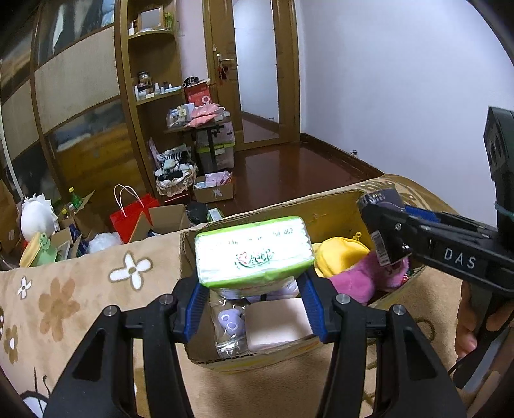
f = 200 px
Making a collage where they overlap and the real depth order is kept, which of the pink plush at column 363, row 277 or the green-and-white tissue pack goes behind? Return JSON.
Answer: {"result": "the pink plush"}
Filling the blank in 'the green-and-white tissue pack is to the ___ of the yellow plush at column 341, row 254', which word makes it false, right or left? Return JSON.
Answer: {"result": "right"}
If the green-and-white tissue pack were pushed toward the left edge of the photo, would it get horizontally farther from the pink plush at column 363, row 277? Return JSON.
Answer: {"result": "yes"}
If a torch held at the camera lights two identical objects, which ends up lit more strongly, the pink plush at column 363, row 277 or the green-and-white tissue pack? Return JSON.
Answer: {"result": "the green-and-white tissue pack"}
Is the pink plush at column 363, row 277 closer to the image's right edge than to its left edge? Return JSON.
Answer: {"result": "yes"}
